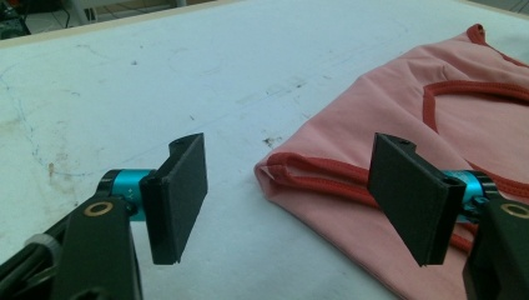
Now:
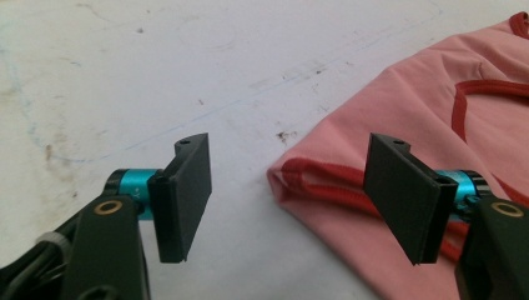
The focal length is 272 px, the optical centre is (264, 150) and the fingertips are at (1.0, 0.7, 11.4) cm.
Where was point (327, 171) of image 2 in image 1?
[310, 163]
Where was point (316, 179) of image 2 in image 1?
[300, 170]
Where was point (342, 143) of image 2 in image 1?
[323, 140]
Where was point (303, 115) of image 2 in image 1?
[287, 122]
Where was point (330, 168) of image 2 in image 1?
[312, 160]
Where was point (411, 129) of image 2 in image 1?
[384, 124]
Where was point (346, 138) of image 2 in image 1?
[326, 136]
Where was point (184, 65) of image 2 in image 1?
[175, 88]
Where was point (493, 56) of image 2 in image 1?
[454, 61]
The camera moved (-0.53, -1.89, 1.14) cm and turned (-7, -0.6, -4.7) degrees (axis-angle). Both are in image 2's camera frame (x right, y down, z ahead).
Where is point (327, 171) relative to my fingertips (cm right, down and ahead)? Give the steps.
Same point in image 1: (310, 163)
Lens distortion: small
Corrected for the turn = (310, 163) rotated by (7, 0.6, 4.7) degrees = (313, 134)
Disparity in y = 134 - 171 = -37 px
Pixels from centre = 134 - 150 = -16 px
Depth = (focal length * move down - pixels from centre * move ahead) / disparity = (272 * (-1.89) - (-16) * 1.14) / (-37) = (-514.08 - (-18.24)) / (-37) = -495.84 / (-37) = 13.4 cm
Right of the camera = (x - centre x) * depth / focal length = (327 - 264) * 13.4 / 272 = 3.1 cm
Down from the camera = (y - centre y) * depth / focal length = (171 - 150) * 13.4 / 272 = 1.0 cm
Offset = (right, down, depth) - fingertips = (3.1, 1.0, 13.4) - (1.0, 0.7, 11.4) = (2.1, 0.3, 2.0) cm
If I closed now, would that point be between the fingertips? no
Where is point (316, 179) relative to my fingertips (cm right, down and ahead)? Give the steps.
Same point in image 1: (300, 170)
Lens distortion: small
Corrected for the turn = (300, 170) rotated by (7, 0.6, 4.7) degrees = (302, 140)
Disparity in y = 140 - 179 = -39 px
Pixels from centre = 140 - 150 = -10 px
Depth = (focal length * move down - pixels from centre * move ahead) / disparity = (272 * (-1.89) - (-10) * 1.14) / (-39) = (-514.08 - (-11.4)) / (-39) = -502.68 / (-39) = 12.9 cm
Right of the camera = (x - centre x) * depth / focal length = (316 - 264) * 12.9 / 272 = 2.5 cm
Down from the camera = (y - centre y) * depth / focal length = (179 - 150) * 12.9 / 272 = 1.4 cm
Offset = (right, down, depth) - fingertips = (2.5, 1.4, 12.9) - (1.0, 0.7, 11.4) = (1.5, 0.7, 1.5) cm
If I closed now, would that point be between the fingertips? maybe
